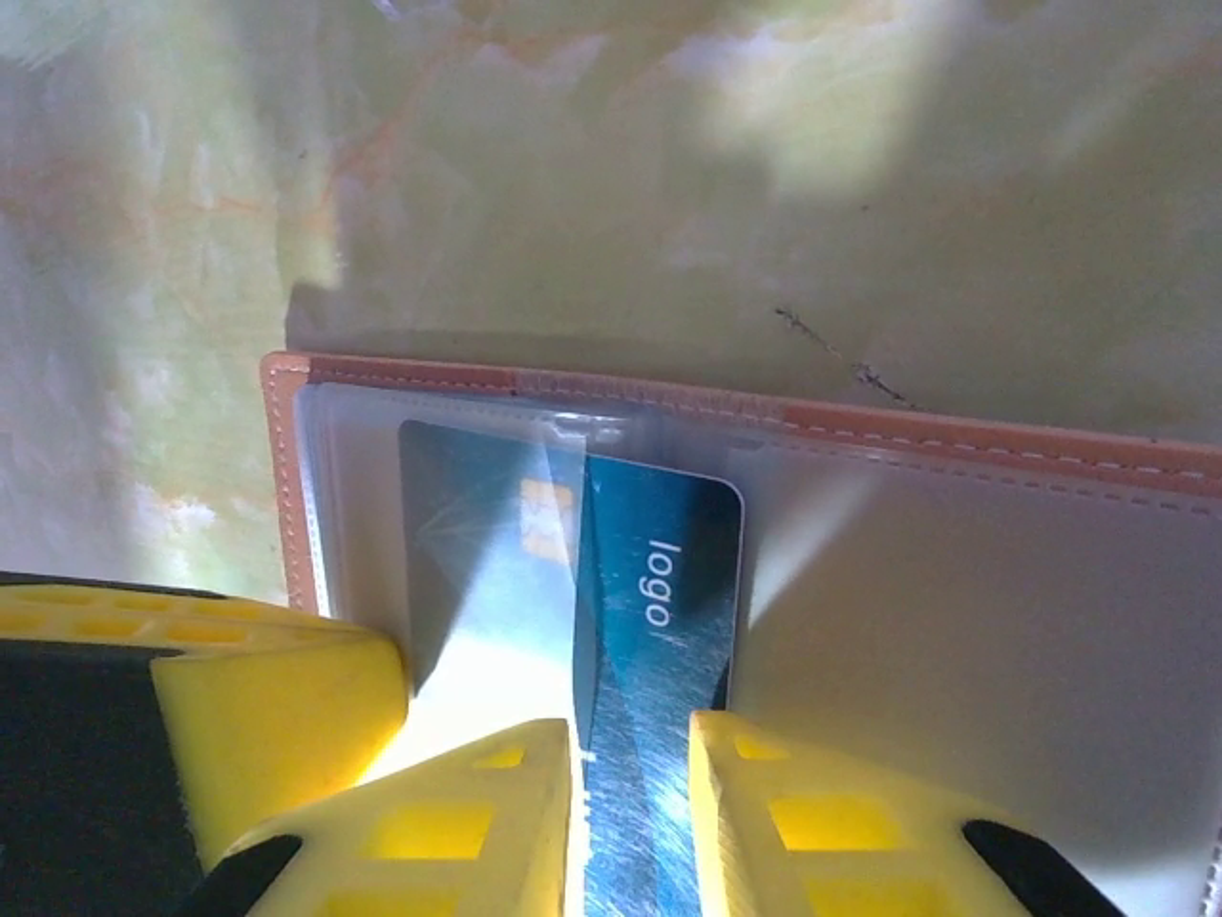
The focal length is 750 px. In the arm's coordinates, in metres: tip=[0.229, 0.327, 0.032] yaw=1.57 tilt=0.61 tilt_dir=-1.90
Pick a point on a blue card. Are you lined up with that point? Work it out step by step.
Blue card: at (659, 574)
Where the gripper would land, going straight down: (678, 703)
Offset right in the image ~ -0.003 m
Offset up in the image ~ 0.019 m
Image right, in the arm's axes = (cos(yaw), sin(yaw)) = (cos(1.57), sin(1.57)) = (0.001, 1.000)
Image up, in the arm's axes = (-sin(yaw), cos(yaw)) = (-1.000, 0.001)
Move = offset right * image right + offset up * image up = -0.003 * (0.001, 1.000) + 0.019 * (-1.000, 0.001) = (-0.019, -0.003) m
Target = tip + move = (0.229, 0.327) + (-0.019, -0.003) = (0.210, 0.324) m
Distance to move = sqrt((-0.019)**2 + (-0.003)**2) = 0.019 m
Lined up (within 0.02 m)? 0.019 < 0.02, so yes
